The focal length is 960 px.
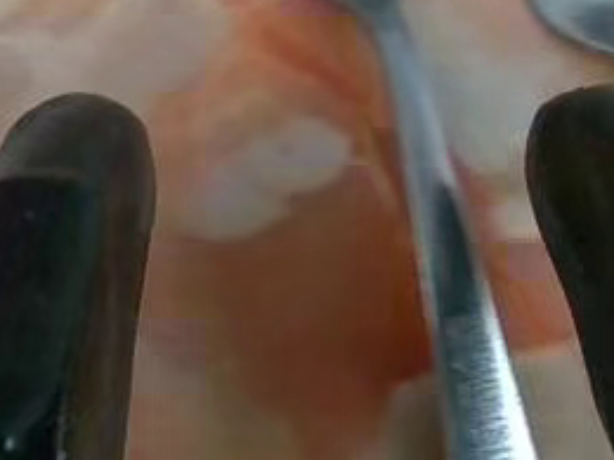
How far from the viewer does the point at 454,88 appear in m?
0.129

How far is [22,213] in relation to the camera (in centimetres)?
6.8

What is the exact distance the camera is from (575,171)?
91 millimetres

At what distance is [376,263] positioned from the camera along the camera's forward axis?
11.9 cm

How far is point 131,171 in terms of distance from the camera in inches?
3.28

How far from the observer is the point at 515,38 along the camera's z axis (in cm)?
13.4

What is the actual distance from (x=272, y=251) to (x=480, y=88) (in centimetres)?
3.6

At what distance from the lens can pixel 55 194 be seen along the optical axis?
2.80 inches

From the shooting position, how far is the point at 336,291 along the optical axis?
11.9 centimetres

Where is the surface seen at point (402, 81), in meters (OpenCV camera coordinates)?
(0.013, -0.020, 0.128)

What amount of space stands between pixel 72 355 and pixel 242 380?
0.190 feet

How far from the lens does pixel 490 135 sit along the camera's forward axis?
123 millimetres

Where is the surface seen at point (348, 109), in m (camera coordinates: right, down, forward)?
(0.005, -0.016, 0.125)

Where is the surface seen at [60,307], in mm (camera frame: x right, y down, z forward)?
(-17, 5, 63)
